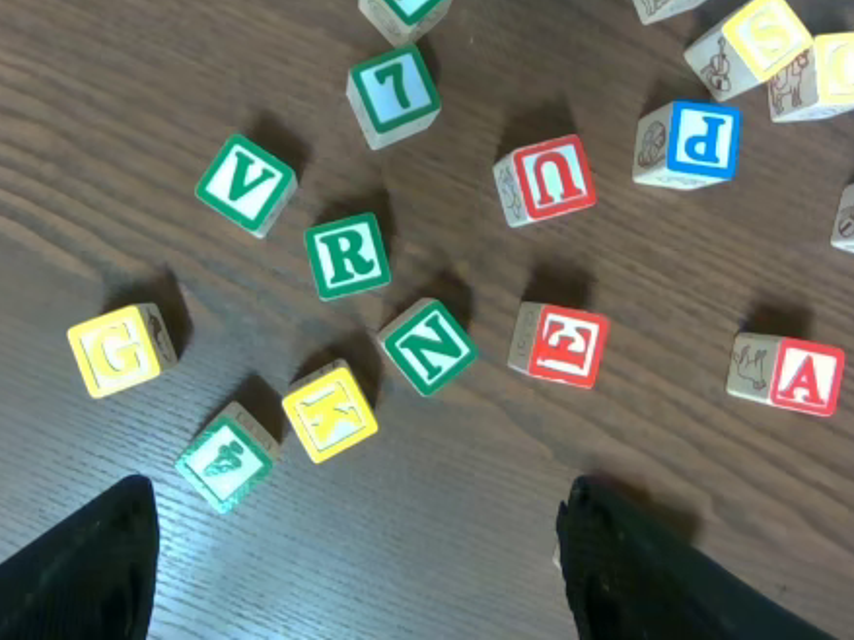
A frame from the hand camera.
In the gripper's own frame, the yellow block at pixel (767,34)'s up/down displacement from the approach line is 2 inches up.
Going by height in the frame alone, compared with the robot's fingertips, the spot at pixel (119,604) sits lower.
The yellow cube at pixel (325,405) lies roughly 6 inches from the fingertips.
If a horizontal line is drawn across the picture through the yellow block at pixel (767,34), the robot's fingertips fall below it.
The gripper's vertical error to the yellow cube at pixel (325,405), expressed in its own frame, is 3 inches down.
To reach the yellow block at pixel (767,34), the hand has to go right.
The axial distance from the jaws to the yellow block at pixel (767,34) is 8 inches.
